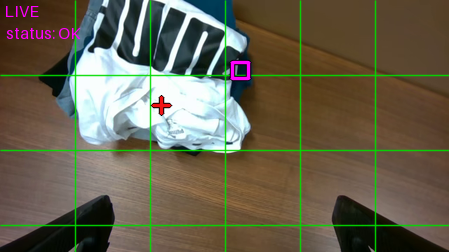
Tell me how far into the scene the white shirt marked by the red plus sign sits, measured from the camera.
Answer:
Estimated at 29.9 cm.
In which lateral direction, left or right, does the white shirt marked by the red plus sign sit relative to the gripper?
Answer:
Hmm, left.
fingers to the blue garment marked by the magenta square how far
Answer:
29.6 cm in a straight line.
